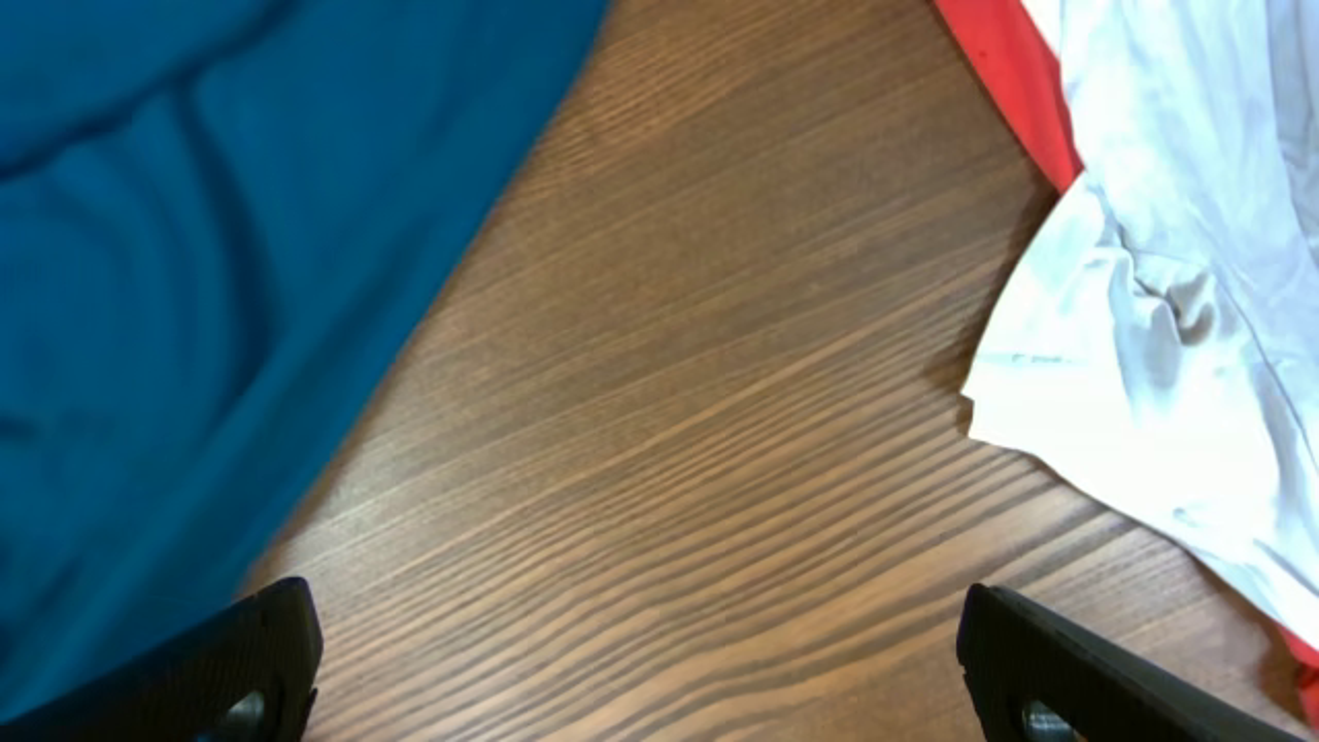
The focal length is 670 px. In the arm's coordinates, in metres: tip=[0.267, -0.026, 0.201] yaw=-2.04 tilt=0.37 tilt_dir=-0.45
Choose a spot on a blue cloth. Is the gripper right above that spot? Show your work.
Blue cloth: pixel (262, 147)
Going straight down, the gripper lands at: (660, 420)
Error right in the image ≈ -0.183 m
Error up in the image ≈ 0.125 m
Image right, in the arm's axes = (cos(yaw), sin(yaw)) = (cos(-2.04), sin(-2.04)) = (-0.452, -0.892)
Image up, in the arm's axes = (-sin(yaw), cos(yaw)) = (0.892, -0.452)
Move = error right × image right + error up × image up = -0.183 × (-0.452, -0.892) + 0.125 × (0.892, -0.452) = (0.194, 0.107) m
New position = tip + move = (0.267, -0.026) + (0.194, 0.107) = (0.461, 0.081) m
Length of the move = √(0.194² + 0.107²) = 0.222 m
Lined up (within 0.02 m)? 0.222 ≥ 0.02, so no
